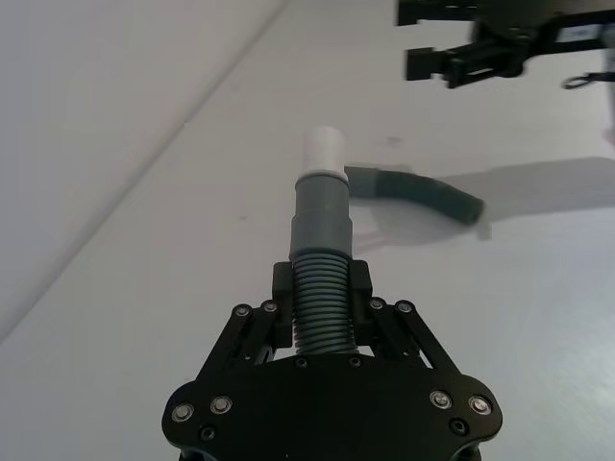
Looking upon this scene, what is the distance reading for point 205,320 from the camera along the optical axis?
29.4 cm

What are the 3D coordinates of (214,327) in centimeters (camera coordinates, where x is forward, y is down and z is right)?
(28.9, 7.3, -7.0)

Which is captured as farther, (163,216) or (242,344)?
(163,216)

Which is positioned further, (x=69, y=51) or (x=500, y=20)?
(x=69, y=51)

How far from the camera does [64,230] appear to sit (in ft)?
1.193

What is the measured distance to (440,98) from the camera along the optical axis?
1.345 feet

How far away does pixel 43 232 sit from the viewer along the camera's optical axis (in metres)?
0.345

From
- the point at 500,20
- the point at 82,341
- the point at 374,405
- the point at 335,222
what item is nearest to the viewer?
the point at 374,405

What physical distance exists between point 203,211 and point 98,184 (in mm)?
120

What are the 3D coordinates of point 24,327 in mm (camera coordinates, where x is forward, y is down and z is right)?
(307, 79, -232)

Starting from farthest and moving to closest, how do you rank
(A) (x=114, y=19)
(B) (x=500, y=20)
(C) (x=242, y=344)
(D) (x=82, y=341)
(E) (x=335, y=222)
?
1. (A) (x=114, y=19)
2. (D) (x=82, y=341)
3. (B) (x=500, y=20)
4. (E) (x=335, y=222)
5. (C) (x=242, y=344)

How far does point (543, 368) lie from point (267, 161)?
0.982ft

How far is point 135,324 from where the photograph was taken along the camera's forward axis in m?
0.300

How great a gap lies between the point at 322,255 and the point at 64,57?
321 millimetres

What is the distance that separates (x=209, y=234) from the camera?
350 mm

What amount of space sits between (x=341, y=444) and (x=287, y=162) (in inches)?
13.04

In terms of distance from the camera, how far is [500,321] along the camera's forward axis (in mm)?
259

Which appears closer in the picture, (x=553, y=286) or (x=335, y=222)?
(x=335, y=222)

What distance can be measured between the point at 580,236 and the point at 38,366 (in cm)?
42.0

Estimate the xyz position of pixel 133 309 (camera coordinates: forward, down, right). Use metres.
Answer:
(0.309, 0.064, -0.142)

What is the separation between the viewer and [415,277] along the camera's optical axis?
0.941 feet

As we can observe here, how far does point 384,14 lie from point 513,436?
1.846 feet

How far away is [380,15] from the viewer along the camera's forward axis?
564 millimetres
